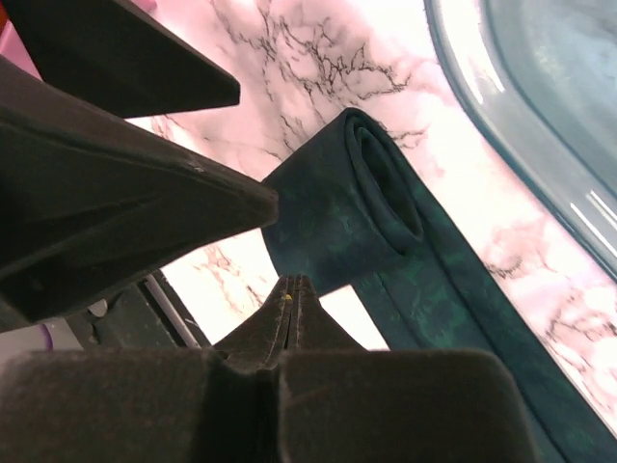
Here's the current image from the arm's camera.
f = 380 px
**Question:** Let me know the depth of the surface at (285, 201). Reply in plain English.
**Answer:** The surface at (285, 201) has a depth from the camera of 17.5 cm.

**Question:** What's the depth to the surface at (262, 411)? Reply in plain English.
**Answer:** In this image, the depth of the surface at (262, 411) is roughly 5.0 cm.

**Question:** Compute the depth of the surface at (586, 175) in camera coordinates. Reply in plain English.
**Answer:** The z-distance from the camera to the surface at (586, 175) is 15.6 cm.

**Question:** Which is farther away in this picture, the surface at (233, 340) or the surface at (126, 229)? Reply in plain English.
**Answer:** As for the surface at (233, 340) and the surface at (126, 229), the farther away is the surface at (126, 229).

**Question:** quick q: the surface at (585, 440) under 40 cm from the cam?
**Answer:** Yes

